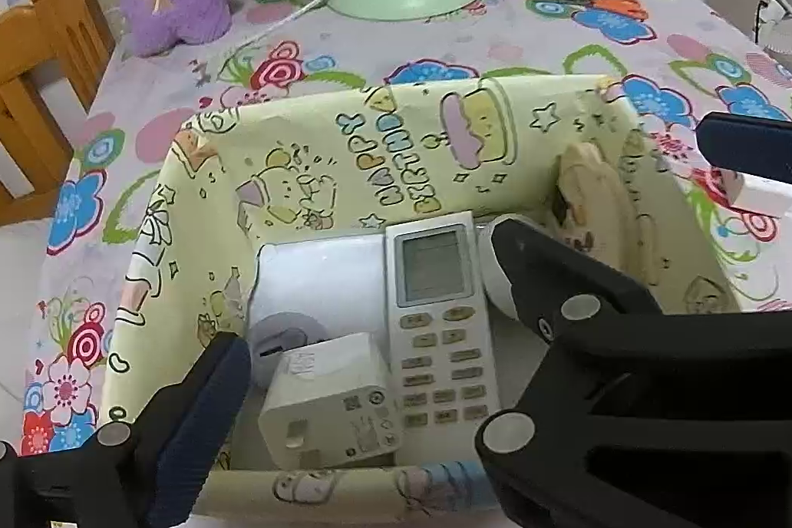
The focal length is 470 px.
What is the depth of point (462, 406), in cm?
17.3
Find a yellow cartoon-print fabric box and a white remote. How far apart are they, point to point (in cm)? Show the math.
Yellow cartoon-print fabric box: at (345, 162), depth ≈ 21.1 cm
White remote: at (443, 366), depth ≈ 18.6 cm
Gap in the image plane ≈ 9.5 cm
Depth gap = 21.1 - 18.6 = 2.5 cm
Total distance = √(gap in the image plane² + depth gap²) = √(9.5² + 2.5²) = 9.8 cm
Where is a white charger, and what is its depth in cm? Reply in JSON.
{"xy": [328, 411], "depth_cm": 14.4}
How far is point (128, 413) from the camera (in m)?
0.113
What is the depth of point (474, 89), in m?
0.193
